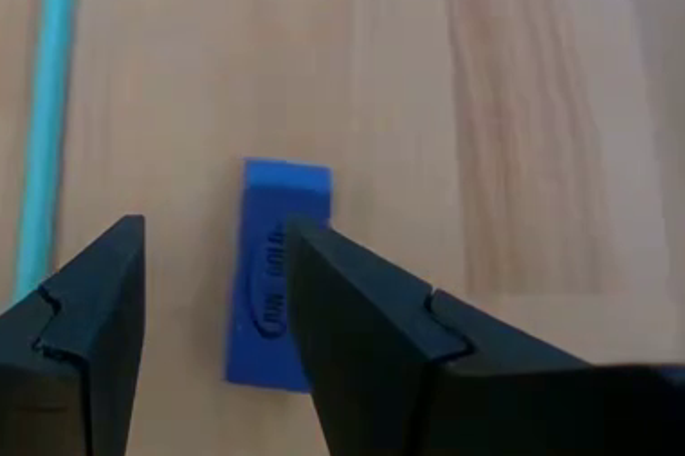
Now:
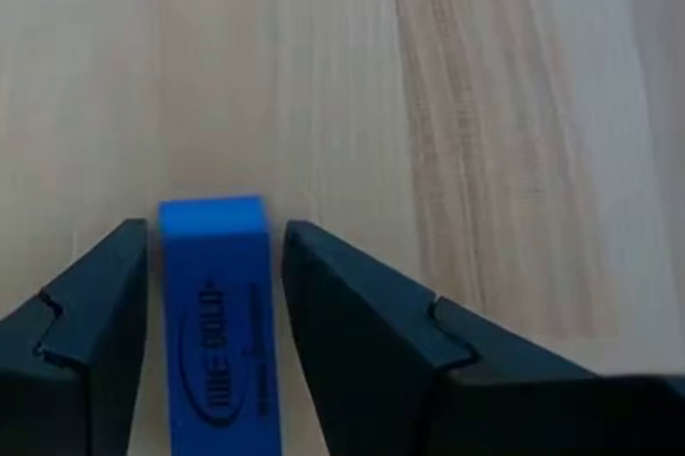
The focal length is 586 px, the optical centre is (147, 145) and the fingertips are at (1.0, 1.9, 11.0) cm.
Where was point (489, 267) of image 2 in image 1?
[518, 231]
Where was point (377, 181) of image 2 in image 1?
[428, 155]
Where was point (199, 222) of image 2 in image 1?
[276, 177]
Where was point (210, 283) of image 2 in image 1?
[279, 226]
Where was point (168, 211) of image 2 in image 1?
[251, 167]
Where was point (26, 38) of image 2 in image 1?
[148, 27]
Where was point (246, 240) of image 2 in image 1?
[312, 197]
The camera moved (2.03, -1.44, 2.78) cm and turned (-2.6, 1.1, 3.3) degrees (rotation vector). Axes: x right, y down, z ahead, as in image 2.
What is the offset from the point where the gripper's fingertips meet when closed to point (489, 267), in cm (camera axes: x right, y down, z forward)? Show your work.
Same point in image 1: (518, 231)
Lens distortion: small
Without the rotation = (518, 231) rotated by (2.6, -1.1, -3.3) degrees = (504, 182)
Disparity in y = 182 − 267 = -85 px
Pixels from centre = 182 − 145 = 37 px
Depth = (focal length × move down − pixels from centre × move ahead) / disparity = (586 × (-1.44) − 37 × 2.78) / (-85) = (-843.84 − 102.86) / (-85) = -946.7 / (-85) = 11.1 cm
Right of the camera = (x − centre x) × depth / focal length = (489 − 147) × 11.1 / 586 = 6.5 cm
Down from the camera = (y − centre y) × depth / focal length = (267 − 145) × 11.1 / 586 = 2.3 cm
Offset = (right, down, depth) − fingertips = (6.5, 2.3, 11.1) − (1.0, 1.9, 11.0) = (5.5, 0.4, 0.1) cm
Is that point where the fingertips would close? no
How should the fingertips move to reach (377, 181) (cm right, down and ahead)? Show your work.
Same point in image 1: (428, 155)
Lens distortion: small
Without the rotation = (428, 155) rotated by (2.6, -1.1, -3.3) degrees = (414, 113)
Disparity in y = 113 − 181 = -68 px
Pixels from centre = 113 − 145 = -32 px
Depth = (focal length × move down − pixels from centre × move ahead) / disparity = (586 × (-1.44) − (-32) × 2.78) / (-68) = (-843.84 − (-88.96)) / (-68) = -754.88 / (-68) = 11.1 cm
Right of the camera = (x − centre x) × depth / focal length = (377 − 147) × 11.1 / 586 = 4.4 cm
Down from the camera = (y − centre y) × depth / focal length = (181 − 145) × 11.1 / 586 = 0.7 cm
Offset = (right, down, depth) − fingertips = (4.4, 0.7, 11.1) − (1.0, 1.9, 11.0) = (3.4, -1.2, 0.1) cm
Is that point where the fingertips would close? maybe
